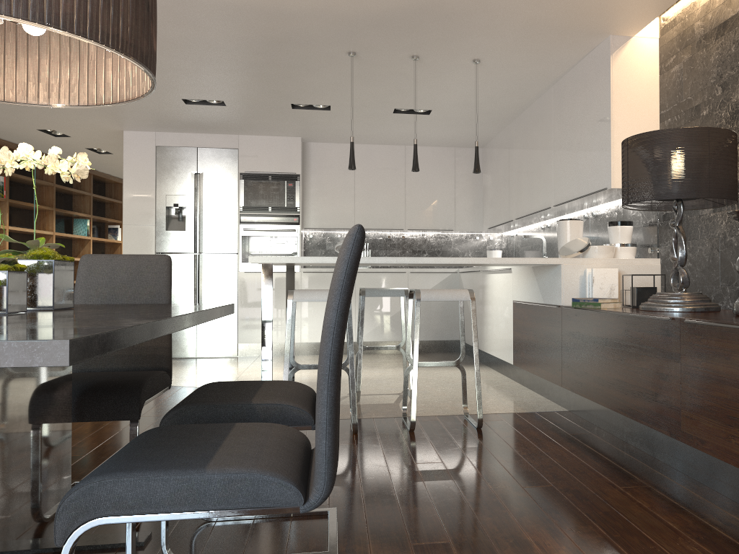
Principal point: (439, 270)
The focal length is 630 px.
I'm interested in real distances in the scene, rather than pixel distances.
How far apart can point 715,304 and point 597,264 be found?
0.99 meters

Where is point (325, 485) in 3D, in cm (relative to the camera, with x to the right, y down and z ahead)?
(-22, 42, 124)

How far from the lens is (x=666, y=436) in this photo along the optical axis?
2.93 meters

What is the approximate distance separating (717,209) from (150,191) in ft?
19.2

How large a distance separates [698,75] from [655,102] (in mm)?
465

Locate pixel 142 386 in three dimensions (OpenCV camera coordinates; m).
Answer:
(-1.06, 0.41, 2.27)

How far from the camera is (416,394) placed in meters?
3.54

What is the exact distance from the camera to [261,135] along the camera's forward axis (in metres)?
7.17

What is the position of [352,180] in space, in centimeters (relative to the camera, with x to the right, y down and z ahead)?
(-104, -108, 760)

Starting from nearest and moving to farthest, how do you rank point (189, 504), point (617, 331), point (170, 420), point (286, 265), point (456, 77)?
point (189, 504), point (170, 420), point (617, 331), point (286, 265), point (456, 77)

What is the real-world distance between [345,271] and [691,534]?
1.60 meters

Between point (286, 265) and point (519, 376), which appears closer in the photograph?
point (286, 265)

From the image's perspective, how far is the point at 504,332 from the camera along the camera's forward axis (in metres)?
5.56

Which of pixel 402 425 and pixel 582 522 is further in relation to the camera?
pixel 402 425

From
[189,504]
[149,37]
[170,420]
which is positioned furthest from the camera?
[170,420]

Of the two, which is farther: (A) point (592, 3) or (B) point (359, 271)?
(B) point (359, 271)

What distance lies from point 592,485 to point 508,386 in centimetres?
249

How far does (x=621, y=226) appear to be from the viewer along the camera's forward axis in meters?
4.45

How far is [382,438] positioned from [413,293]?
92 cm

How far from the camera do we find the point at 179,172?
23.1 ft

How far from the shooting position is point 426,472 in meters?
2.82

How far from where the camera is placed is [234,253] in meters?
7.25

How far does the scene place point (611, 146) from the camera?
4.24 meters
